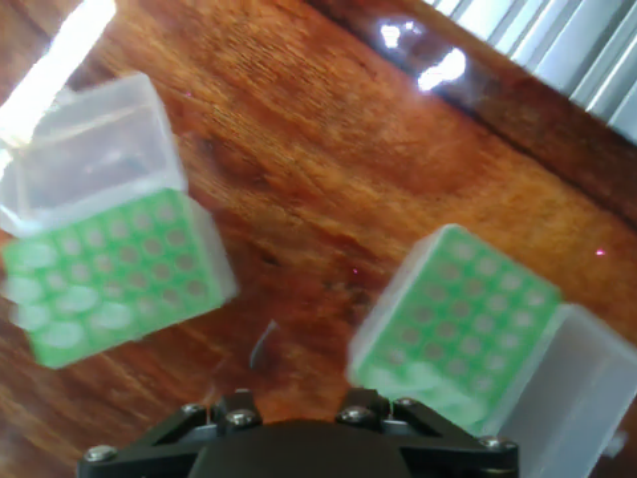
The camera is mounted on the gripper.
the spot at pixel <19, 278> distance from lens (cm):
38.2
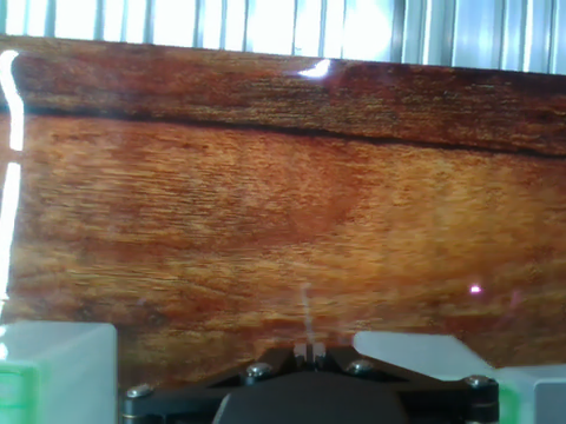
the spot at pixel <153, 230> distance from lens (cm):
43.4
